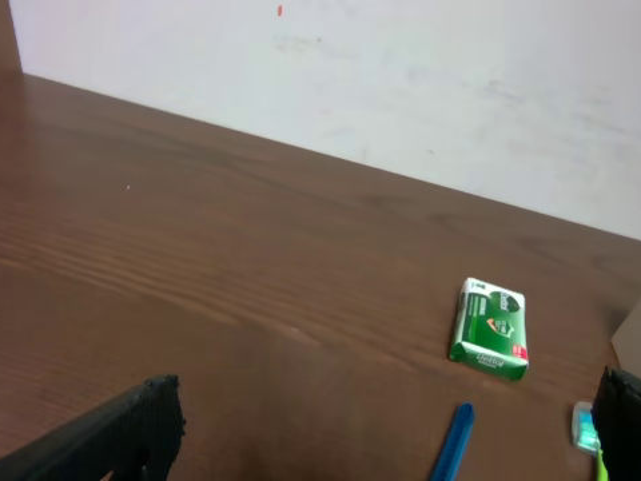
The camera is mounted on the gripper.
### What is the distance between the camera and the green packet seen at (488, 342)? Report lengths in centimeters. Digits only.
33.1

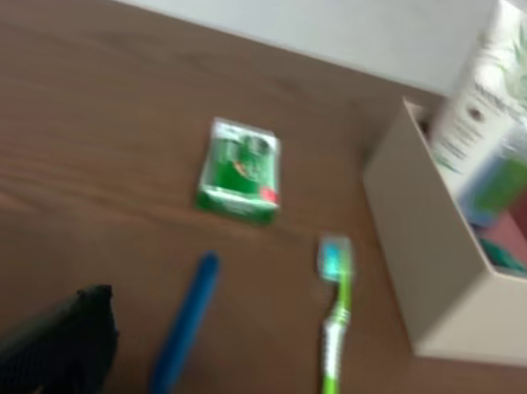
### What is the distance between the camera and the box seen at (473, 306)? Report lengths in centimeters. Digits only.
27.8

